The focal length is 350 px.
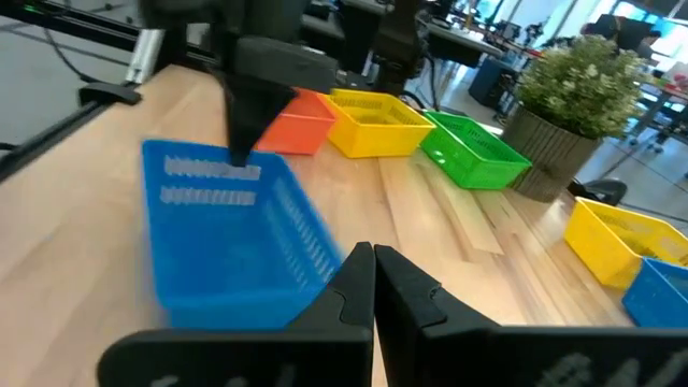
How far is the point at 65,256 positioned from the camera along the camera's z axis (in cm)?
23.0

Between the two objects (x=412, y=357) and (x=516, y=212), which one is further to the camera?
(x=516, y=212)

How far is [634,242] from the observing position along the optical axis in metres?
0.499

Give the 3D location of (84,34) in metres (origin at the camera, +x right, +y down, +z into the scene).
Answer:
(-0.388, -0.242, 0.523)

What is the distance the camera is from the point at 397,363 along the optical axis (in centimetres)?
7.7

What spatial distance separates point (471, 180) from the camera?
494 mm

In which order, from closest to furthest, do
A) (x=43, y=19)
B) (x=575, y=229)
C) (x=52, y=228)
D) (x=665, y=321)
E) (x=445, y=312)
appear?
1. (x=445, y=312)
2. (x=52, y=228)
3. (x=665, y=321)
4. (x=575, y=229)
5. (x=43, y=19)

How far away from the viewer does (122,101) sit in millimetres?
408

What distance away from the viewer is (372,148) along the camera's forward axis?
475 millimetres

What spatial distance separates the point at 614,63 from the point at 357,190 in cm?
38.2

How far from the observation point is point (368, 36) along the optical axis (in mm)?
876

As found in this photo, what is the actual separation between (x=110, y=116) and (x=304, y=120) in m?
0.212

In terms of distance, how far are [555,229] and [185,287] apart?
0.480 meters

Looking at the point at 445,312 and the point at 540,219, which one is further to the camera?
the point at 540,219

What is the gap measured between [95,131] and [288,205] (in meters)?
0.227

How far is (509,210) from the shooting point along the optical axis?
0.493 m

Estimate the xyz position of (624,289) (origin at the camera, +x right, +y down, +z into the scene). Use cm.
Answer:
(33.3, 11.1, 41.1)

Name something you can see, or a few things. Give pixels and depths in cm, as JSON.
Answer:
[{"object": "blue basket", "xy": [232, 232], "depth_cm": 28.8}, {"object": "plant", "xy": [582, 91], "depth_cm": 46.4}]
